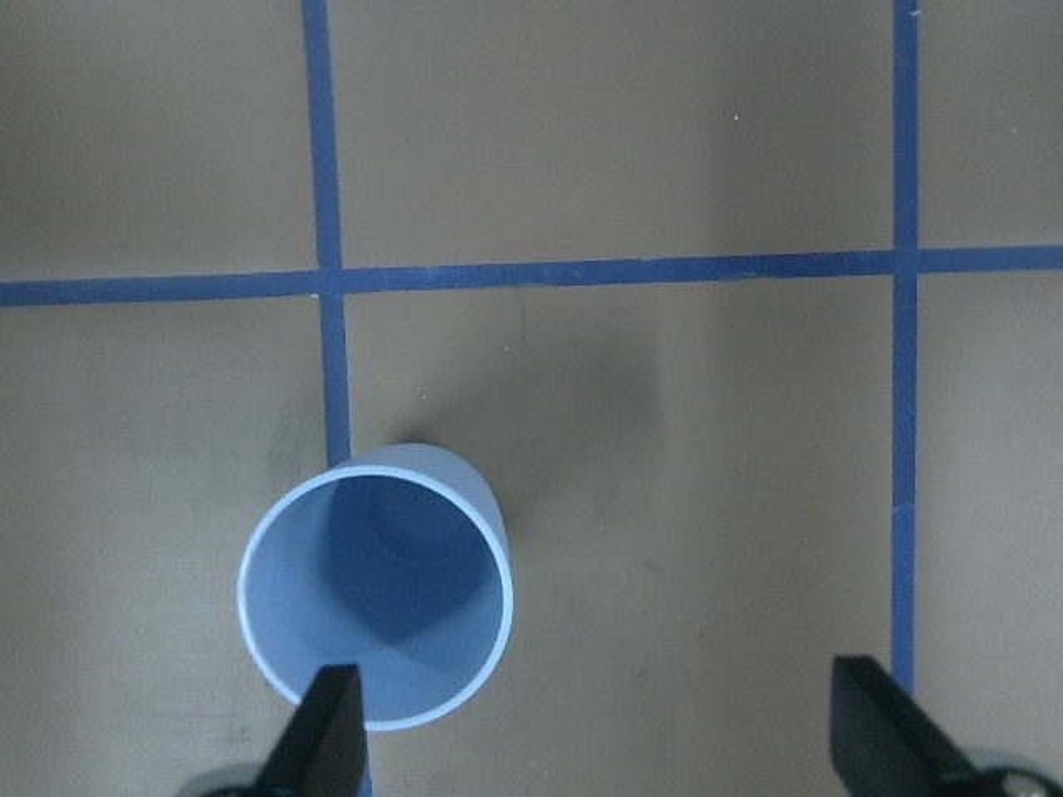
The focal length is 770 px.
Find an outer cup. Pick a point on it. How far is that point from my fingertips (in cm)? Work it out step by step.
Where the fingertips would meet: pixel (591, 676), depth ≈ 16.0 cm
Outer cup: pixel (374, 568), depth ≈ 30.6 cm
Forward = object depth - fingertip depth = 30.6 - 16.0 = 14.6 cm
Right of the fingertips ≈ -7.5 cm
Down from the fingertips ≈ 1.0 cm
Straight-line distance = √(forward² + right² + down²) = √(14.6² + (-7.5)² + 1.0²) = 16.4 cm
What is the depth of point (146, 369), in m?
0.319
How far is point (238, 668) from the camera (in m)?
0.333
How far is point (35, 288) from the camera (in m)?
0.315
